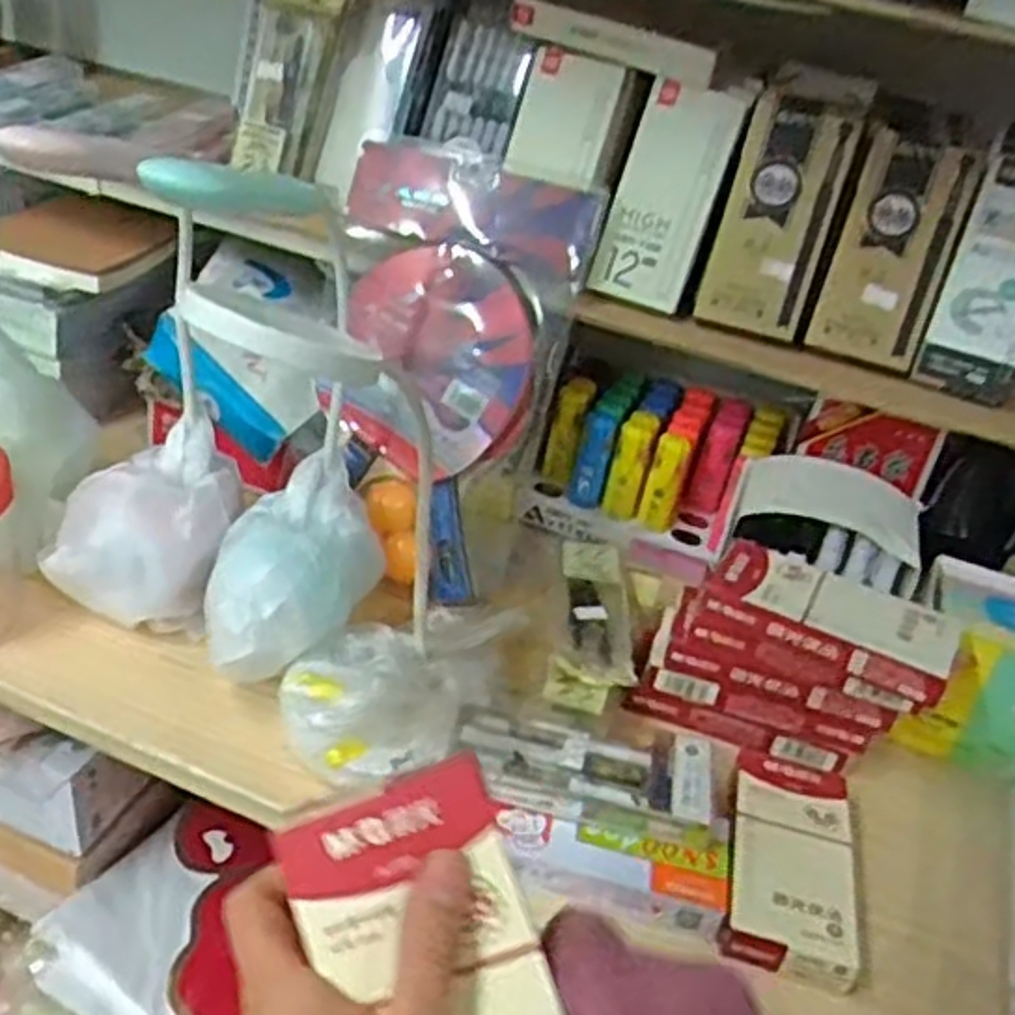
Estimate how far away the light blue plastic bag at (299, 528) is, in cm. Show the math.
Endpoints: (335, 384), (231, 679)
Actual size ≈ 20.7 cm
Apparent size = √((335 - 231)² + (679 - 384)²) = 313 px
Focal length ≈ 1130 px
Depth = focal length × actual size / apparent size = 1130 × 20.7 / 313 = 74.7 cm
